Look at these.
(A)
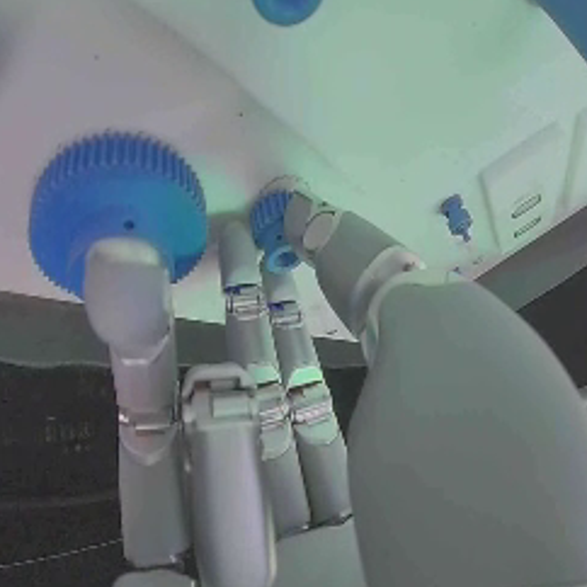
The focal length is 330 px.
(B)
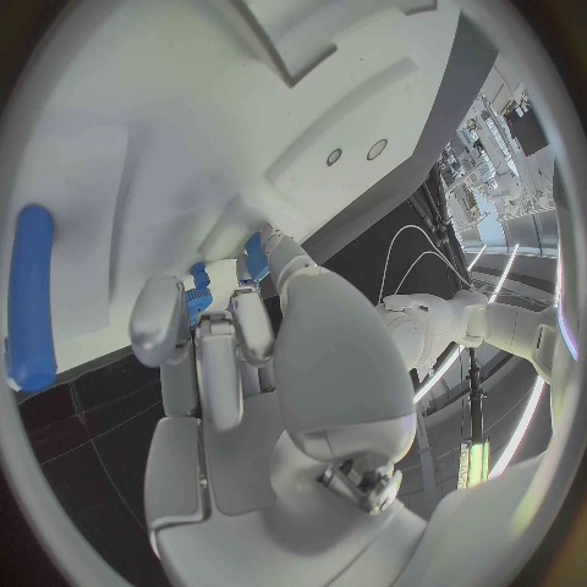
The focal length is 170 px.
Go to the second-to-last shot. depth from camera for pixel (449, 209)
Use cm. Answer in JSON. {"result_cm": 16.8}
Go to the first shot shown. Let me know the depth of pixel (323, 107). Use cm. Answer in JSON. {"result_cm": 9.3}
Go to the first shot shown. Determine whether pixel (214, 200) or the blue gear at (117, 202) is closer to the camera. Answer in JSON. {"result": "blue gear at (117, 202)"}
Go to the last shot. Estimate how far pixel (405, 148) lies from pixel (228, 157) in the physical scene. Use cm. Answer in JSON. {"result_cm": 19.3}
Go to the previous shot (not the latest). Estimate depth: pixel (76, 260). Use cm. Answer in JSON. {"result_cm": 10.1}
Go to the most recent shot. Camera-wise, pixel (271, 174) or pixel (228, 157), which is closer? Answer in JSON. {"result": "pixel (228, 157)"}
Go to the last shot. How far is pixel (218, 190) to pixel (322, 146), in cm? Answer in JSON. {"result_cm": 6.3}
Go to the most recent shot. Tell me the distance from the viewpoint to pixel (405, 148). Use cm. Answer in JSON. {"result_cm": 13.1}
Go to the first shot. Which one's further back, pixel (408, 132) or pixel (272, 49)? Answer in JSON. {"result": "pixel (408, 132)"}
